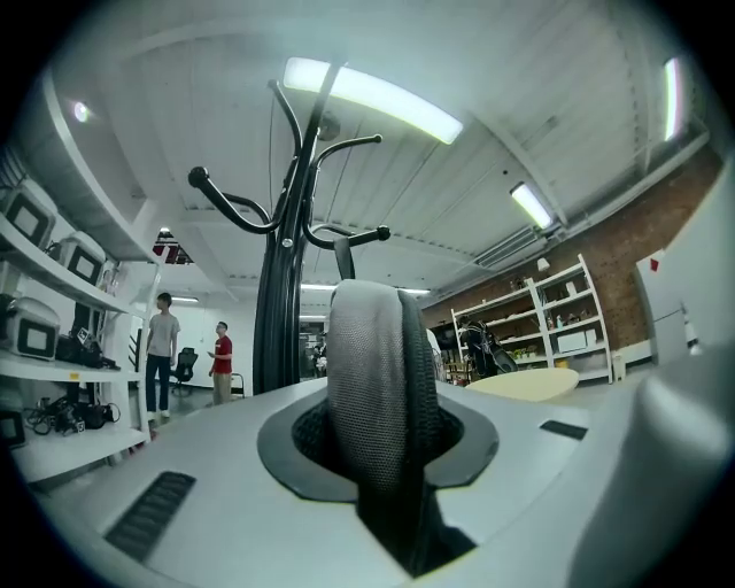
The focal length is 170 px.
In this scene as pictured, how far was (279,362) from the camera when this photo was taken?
0.464ft

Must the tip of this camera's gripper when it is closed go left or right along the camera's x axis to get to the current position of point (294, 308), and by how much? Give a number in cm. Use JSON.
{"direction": "left", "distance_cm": 8.8}

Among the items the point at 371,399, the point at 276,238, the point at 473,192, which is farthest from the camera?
the point at 473,192

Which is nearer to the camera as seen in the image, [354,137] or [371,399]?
[371,399]

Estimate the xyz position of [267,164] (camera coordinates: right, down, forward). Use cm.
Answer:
(-90.9, -114.1, 118.8)

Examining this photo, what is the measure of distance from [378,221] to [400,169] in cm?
73.8

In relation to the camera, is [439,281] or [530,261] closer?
[530,261]

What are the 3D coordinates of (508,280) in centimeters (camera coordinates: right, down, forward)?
(267.4, -24.8, 282.8)

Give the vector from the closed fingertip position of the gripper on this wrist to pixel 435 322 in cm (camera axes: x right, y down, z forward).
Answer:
(169.1, 68.5, 416.0)

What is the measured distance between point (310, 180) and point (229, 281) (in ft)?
12.551

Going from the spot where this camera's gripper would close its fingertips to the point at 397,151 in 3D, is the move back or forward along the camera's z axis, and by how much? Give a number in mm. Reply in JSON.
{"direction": "forward", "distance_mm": 1108}

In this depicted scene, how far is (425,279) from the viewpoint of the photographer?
3.870 m

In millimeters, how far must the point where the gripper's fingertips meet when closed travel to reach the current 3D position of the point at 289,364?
94

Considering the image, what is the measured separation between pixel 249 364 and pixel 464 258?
16.400 feet

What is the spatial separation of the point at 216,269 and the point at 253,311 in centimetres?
147.3

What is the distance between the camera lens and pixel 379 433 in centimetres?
7.1

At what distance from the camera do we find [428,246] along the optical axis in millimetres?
2590

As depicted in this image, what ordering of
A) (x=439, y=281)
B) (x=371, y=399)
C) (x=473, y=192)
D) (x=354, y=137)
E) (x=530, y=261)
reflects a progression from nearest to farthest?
(x=371, y=399)
(x=354, y=137)
(x=473, y=192)
(x=530, y=261)
(x=439, y=281)

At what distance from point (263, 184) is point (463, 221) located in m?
2.424

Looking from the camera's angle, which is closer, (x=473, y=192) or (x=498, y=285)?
(x=473, y=192)

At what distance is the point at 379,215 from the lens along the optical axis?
1975 mm

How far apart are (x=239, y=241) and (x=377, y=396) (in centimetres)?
282.4

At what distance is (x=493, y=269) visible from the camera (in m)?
3.053

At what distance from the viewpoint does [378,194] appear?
5.506 ft

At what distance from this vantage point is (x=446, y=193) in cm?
166.6

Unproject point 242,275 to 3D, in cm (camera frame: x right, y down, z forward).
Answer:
(-249.0, -36.4, 294.4)

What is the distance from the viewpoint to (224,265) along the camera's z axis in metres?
2.559
